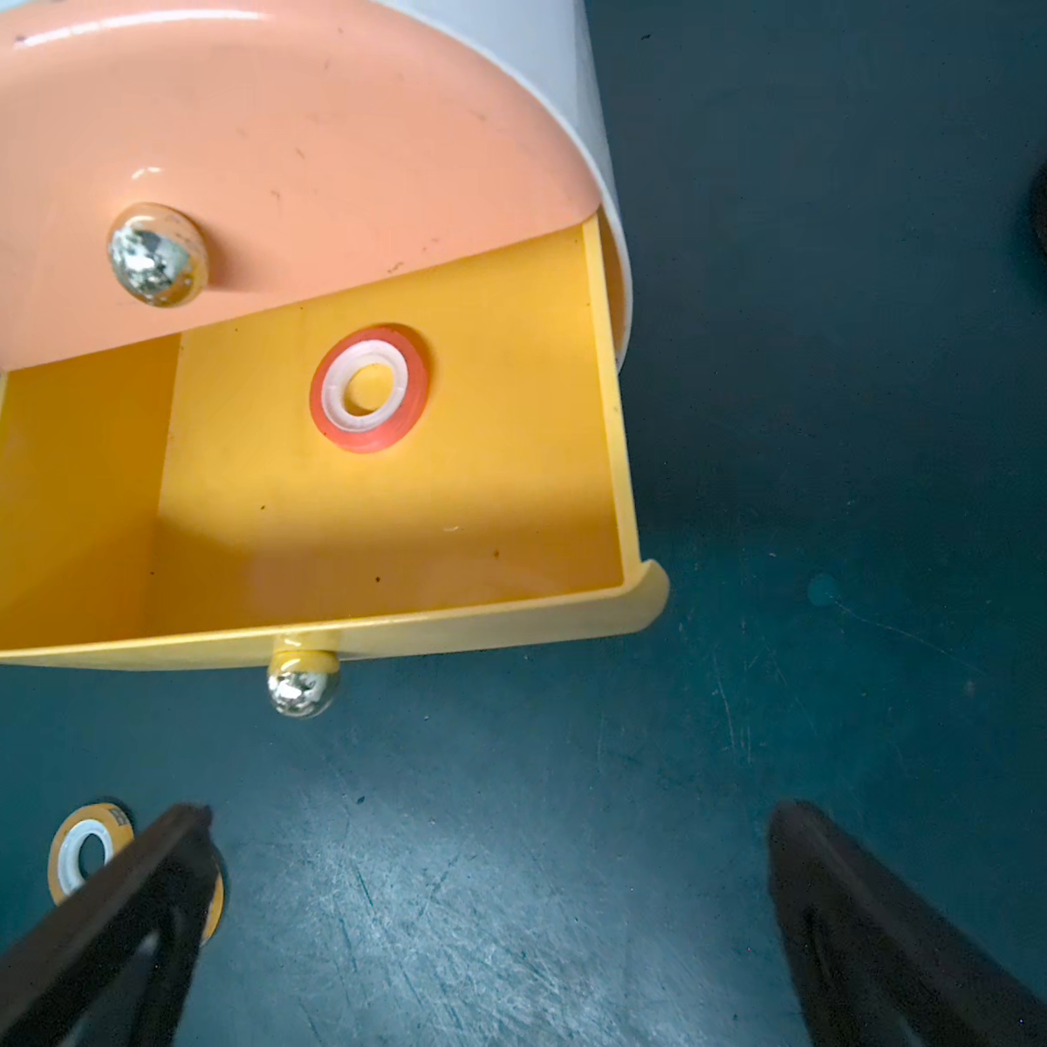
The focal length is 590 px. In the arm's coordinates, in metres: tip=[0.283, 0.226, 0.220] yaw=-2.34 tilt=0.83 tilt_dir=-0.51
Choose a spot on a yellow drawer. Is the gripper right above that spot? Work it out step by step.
Yellow drawer: at (182, 536)
Going straight down, the gripper lands at: (595, 775)
Offset right in the picture ≈ -0.170 m
Offset up in the picture ≈ 0.095 m
Picture right, in the arm's axes = (cos(yaw), sin(yaw)) = (cos(-2.34), sin(-2.34)) = (-0.696, -0.718)
Picture up, in the arm's axes = (-sin(yaw), cos(yaw)) = (0.718, -0.696)
Move = offset right × picture right + offset up × picture up = -0.170 × (-0.696, -0.718) + 0.095 × (0.718, -0.696) = (0.187, 0.056) m
Target = tip + move = (0.283, 0.226) + (0.187, 0.056) = (0.470, 0.282) m
Distance to move = √(0.187² + 0.056²) = 0.195 m
Lined up (within 0.02 m)? 0.195 ≥ 0.02, so no
